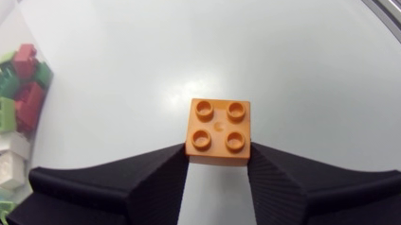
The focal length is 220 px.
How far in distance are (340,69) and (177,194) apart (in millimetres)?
194

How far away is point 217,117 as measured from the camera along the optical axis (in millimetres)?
109

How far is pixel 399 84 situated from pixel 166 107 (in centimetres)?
25.2

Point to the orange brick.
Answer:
(220, 129)

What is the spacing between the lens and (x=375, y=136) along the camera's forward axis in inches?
5.63

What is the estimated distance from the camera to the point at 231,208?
13.9cm

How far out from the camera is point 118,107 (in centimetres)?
19.3

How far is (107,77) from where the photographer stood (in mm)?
213

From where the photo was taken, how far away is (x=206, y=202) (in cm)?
14.3

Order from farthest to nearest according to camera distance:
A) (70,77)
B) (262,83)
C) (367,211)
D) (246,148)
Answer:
(70,77) > (262,83) > (246,148) > (367,211)

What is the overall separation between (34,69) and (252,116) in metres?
0.242

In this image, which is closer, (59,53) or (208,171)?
(208,171)

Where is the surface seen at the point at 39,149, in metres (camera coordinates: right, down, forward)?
(-0.172, 0.044, 0.180)

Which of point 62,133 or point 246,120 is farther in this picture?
point 62,133

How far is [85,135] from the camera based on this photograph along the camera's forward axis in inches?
7.17

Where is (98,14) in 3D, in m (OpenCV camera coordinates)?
(-0.165, -0.149, 0.286)

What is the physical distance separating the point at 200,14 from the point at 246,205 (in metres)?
0.218

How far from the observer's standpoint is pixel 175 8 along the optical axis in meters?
0.261
